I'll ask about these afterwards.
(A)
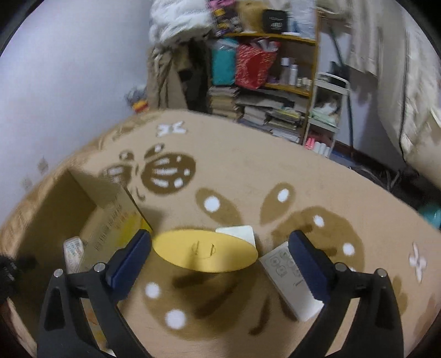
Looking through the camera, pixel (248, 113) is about 1063mm away.
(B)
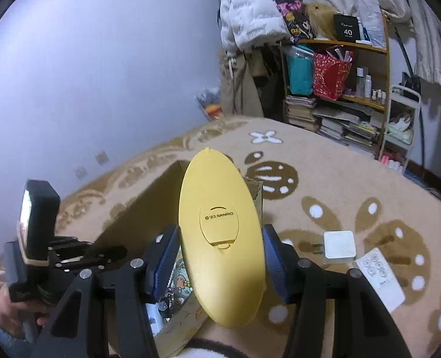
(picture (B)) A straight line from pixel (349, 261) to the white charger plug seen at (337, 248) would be 32mm long.
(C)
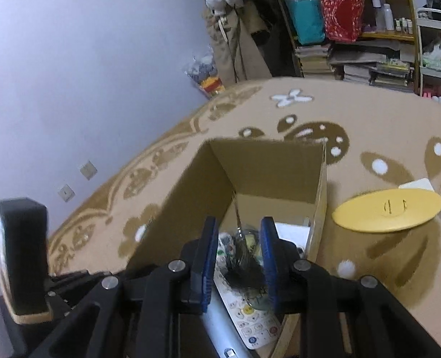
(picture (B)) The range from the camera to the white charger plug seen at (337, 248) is 205mm.
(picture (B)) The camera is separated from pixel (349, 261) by 196mm.
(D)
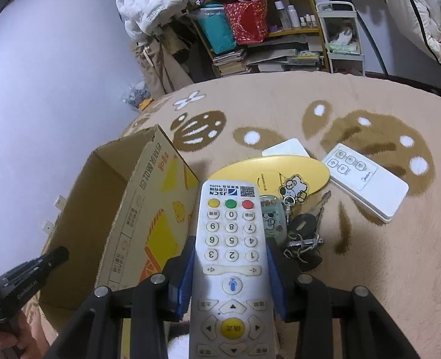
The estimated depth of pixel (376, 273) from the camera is 117mm.
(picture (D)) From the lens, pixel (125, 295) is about 67mm away.
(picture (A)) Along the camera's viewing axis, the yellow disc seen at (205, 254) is 188mm out.
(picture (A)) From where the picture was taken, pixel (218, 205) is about 269mm away.
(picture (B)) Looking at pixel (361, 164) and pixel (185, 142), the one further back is pixel (185, 142).
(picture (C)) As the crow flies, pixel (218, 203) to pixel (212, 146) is 79mm.
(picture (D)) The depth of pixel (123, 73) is 1160mm.
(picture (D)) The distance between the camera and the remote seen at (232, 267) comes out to 98mm.
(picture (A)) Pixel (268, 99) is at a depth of 976mm.
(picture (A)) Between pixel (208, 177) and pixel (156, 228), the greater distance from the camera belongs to pixel (208, 177).
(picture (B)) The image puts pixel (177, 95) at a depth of 1262mm.
